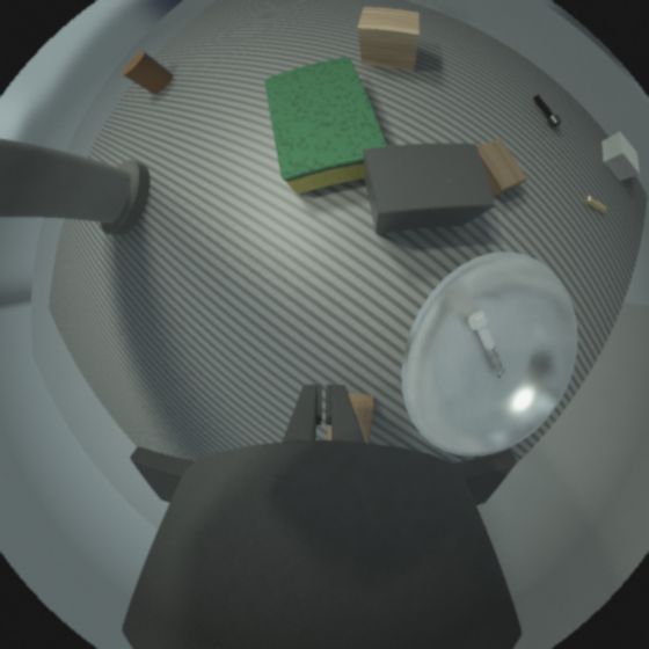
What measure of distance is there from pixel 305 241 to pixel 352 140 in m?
0.08

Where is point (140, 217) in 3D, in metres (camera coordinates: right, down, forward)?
(-0.199, -0.116, 0.197)

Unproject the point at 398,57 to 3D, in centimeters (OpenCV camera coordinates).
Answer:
(6.2, -22.7, 11.2)

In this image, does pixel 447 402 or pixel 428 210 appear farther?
pixel 447 402

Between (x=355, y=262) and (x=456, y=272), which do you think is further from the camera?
(x=355, y=262)

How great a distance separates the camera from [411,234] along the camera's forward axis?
15.7 cm

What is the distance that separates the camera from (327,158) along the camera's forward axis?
12.9 cm

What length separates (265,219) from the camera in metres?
0.17

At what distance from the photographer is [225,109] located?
161mm

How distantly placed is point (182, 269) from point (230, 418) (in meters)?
0.15

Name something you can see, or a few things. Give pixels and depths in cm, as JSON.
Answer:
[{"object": "bolt", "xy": [479, 323], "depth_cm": 14.3}, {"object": "sponge", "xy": [321, 124], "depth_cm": 12.5}, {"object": "block", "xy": [425, 186], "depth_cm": 10.3}, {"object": "bowl", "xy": [464, 369], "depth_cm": 16.2}]

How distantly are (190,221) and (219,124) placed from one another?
103 millimetres

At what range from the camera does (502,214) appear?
0.459 feet

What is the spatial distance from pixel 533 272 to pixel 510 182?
2.60 inches

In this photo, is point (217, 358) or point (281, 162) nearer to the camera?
point (281, 162)

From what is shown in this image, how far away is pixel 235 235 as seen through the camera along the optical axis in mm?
181

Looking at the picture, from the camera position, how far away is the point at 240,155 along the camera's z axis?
0.17 meters

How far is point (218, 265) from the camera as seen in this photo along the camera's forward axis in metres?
0.19
